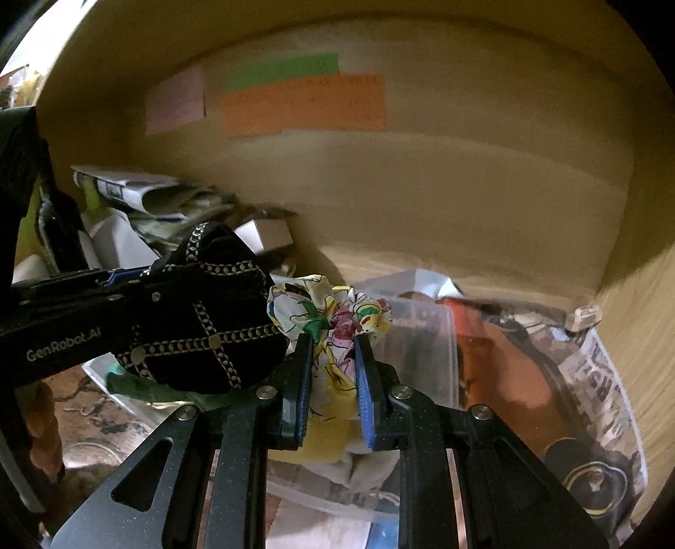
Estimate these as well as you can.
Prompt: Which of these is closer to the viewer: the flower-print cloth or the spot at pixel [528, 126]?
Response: the flower-print cloth

